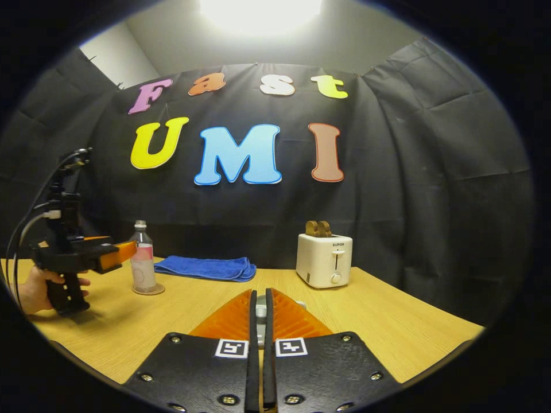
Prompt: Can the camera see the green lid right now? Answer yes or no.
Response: No.

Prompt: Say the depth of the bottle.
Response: 29.9 cm.

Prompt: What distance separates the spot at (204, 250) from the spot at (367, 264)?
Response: 67.4 cm.

